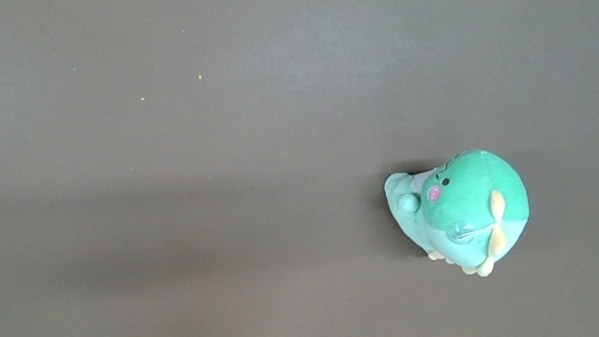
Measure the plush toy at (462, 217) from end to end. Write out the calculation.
True size ≈ 12.6 cm
Opposite edges: (446, 163), (481, 276)
Size in the image = sqrt((481 - 446)^2 + (276 - 163)^2) = 118 px
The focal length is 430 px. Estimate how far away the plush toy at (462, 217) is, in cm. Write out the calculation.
Depth = focal length * true size / size in the image = 430 * 12.6 / 118 = 45.9 cm
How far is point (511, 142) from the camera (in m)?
0.579
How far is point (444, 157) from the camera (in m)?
0.587
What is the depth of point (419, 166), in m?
0.591
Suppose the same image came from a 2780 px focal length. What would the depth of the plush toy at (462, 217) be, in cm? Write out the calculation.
Depth = focal length * true size / size in the image = 2780 * 12.6 / 118 = 296.8 cm
